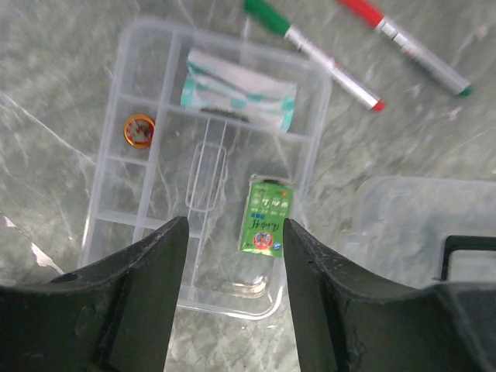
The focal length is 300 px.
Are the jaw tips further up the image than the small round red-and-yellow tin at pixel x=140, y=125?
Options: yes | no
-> no
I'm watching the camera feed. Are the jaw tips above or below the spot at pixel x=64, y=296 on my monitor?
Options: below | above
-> above
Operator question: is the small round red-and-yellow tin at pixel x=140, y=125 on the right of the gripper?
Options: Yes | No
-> No
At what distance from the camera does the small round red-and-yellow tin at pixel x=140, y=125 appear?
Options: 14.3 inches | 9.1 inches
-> 9.1 inches
